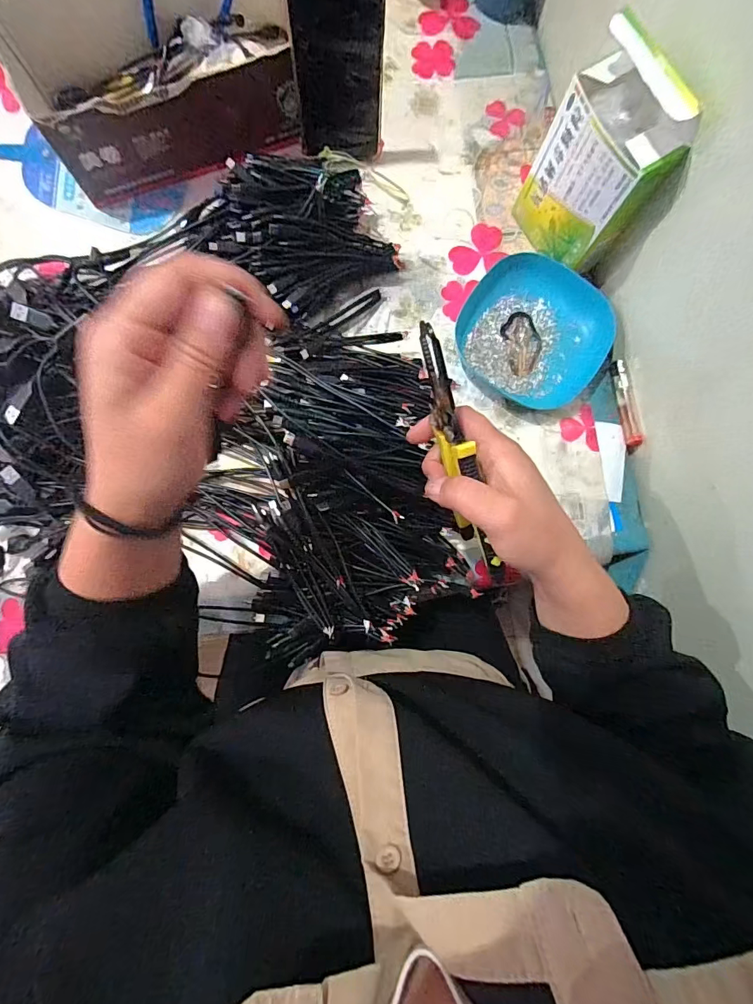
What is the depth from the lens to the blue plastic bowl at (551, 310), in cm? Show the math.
Edges: (470, 294), (598, 374)
Physical size across the view ≈ 14.7 cm
Size in pixels = √((598 - 470)² + (374 - 294)²) = 151 px
Focal length ≈ 450 px
Depth = focal length · physical size / size in pixels = 450 · 14.7 / 151 = 43.8 cm
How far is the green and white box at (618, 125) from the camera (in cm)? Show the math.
Edges: (665, 57), (538, 253)
Physical size across the view ≈ 19.6 cm
Size in pixels = √((665 - 538)² + (253 - 57)²) = 234 px
Depth = focal length · physical size / size in pixels = 450 · 19.6 / 234 = 37.7 cm
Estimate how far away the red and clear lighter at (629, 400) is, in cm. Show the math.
Edges: (615, 360), (636, 450)
Physical size across the view ≈ 9.2 cm
Size in pixels = √((636 - 615)² + (450 - 360)²) = 92 px
Depth = focal length · physical size / size in pixels = 450 · 9.2 / 92 = 45.0 cm
